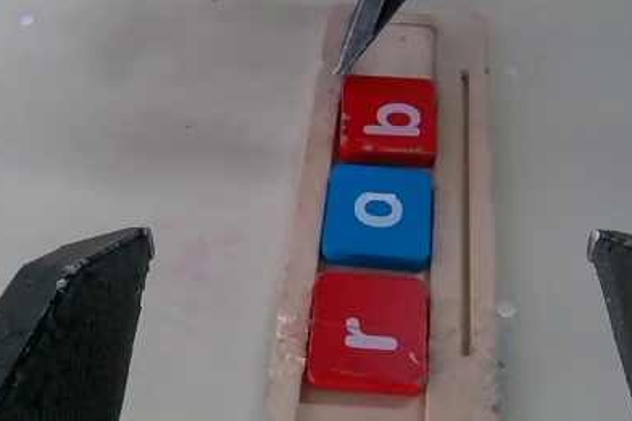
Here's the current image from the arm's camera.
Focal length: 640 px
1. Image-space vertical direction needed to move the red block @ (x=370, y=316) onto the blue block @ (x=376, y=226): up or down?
Up.
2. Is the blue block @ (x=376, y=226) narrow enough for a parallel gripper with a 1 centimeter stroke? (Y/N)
N.
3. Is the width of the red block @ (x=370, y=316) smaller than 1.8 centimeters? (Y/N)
N.
